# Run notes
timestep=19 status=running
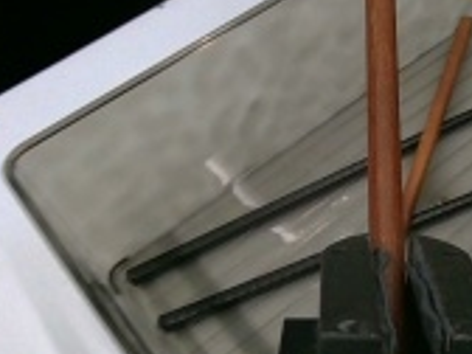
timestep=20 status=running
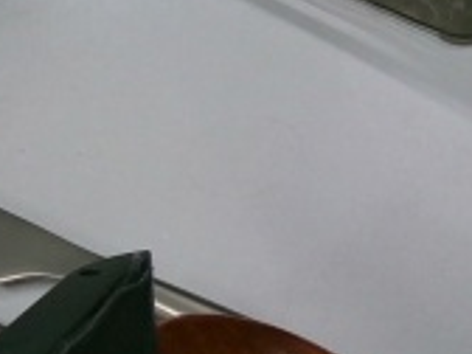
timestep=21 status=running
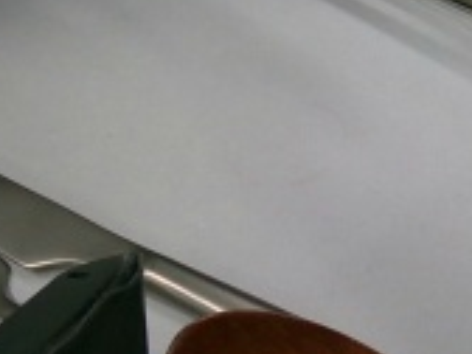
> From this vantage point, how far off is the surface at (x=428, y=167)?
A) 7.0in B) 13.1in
A
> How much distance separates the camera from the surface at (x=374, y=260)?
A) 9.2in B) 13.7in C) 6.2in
C
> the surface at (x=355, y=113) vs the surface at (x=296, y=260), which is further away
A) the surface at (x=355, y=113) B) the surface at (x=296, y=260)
A
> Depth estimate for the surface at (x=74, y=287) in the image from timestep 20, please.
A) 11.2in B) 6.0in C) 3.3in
C
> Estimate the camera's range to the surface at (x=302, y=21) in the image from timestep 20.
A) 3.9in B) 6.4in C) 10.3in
C
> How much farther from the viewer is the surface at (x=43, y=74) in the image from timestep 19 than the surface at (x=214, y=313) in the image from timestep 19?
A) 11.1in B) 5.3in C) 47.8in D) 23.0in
B
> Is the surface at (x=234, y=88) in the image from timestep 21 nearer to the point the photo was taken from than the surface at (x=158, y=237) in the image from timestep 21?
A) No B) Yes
A
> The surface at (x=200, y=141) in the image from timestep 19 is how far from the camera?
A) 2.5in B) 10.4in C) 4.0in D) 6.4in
B
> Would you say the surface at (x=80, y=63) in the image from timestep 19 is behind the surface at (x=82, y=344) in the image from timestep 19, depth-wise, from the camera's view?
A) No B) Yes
B
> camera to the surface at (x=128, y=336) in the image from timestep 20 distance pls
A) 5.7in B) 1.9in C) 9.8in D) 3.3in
D
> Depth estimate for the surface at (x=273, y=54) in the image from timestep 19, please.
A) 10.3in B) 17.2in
A
